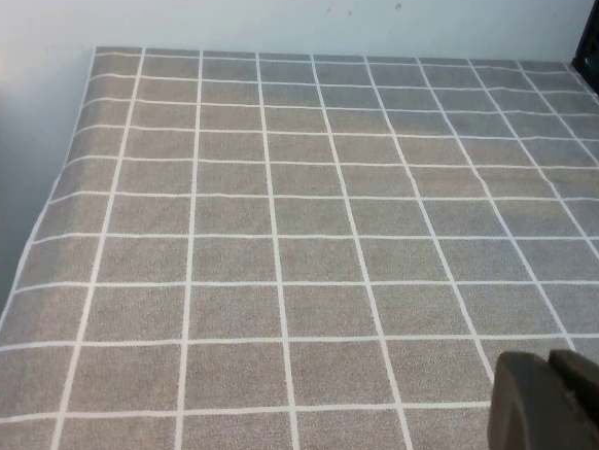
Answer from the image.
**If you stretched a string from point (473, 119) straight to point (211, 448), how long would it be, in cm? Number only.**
36.1

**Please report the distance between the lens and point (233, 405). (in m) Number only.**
0.281

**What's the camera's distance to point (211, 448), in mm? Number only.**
263

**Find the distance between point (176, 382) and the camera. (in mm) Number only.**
288

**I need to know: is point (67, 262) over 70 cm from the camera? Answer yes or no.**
No.

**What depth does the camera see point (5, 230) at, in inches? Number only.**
26.9

